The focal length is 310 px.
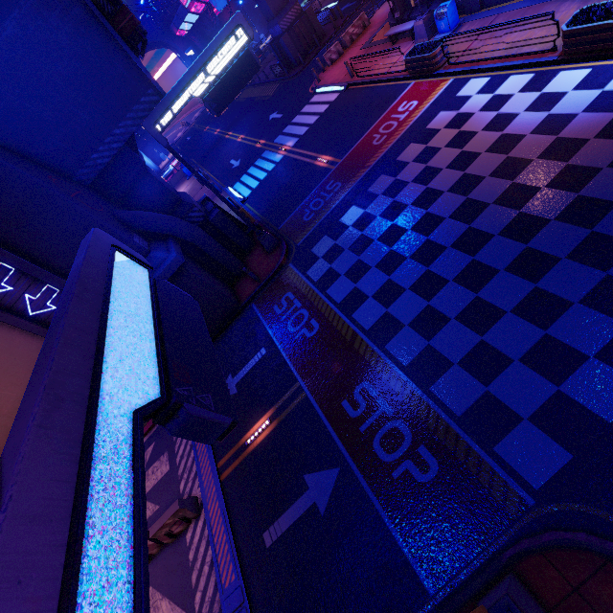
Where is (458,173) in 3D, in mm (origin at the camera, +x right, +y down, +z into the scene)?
(5421, -4737, 10945)

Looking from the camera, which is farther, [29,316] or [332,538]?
[29,316]

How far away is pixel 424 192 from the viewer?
11.5m

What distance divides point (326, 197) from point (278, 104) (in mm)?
19539

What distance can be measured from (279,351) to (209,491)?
5.24 metres

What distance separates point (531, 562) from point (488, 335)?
442 centimetres

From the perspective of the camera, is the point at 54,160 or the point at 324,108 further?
the point at 324,108

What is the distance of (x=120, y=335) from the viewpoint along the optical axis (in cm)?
280

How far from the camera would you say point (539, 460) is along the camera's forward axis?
5.94 metres

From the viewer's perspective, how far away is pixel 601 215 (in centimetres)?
748

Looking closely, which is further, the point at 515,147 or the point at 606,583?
the point at 515,147

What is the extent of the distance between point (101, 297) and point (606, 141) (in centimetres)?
1227

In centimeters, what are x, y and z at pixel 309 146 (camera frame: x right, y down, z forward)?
(22, -1041, 1989)

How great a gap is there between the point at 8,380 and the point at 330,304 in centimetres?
1367

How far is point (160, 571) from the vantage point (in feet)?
32.9

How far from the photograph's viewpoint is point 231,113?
131ft

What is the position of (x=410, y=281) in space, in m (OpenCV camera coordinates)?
(3.34, -0.82, 9.86)

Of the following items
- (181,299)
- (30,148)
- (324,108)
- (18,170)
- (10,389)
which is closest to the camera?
(181,299)

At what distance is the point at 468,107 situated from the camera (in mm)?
12406

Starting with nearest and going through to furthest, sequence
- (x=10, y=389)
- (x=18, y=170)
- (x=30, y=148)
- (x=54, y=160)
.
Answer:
(x=18, y=170)
(x=30, y=148)
(x=54, y=160)
(x=10, y=389)

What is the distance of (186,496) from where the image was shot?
11.0 m

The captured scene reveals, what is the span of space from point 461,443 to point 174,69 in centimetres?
7791

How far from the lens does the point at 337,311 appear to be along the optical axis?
1109 cm
